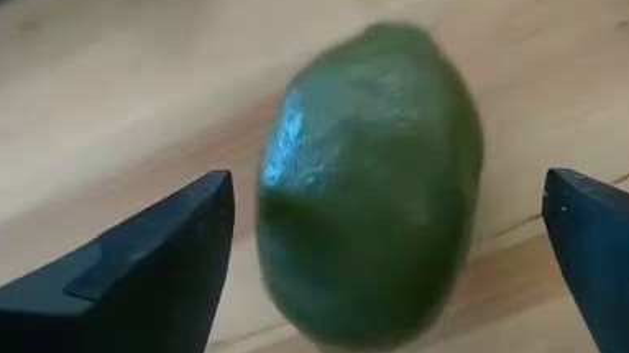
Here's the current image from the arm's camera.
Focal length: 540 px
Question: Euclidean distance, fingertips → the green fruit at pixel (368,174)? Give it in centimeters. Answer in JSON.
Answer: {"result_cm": 0.9}

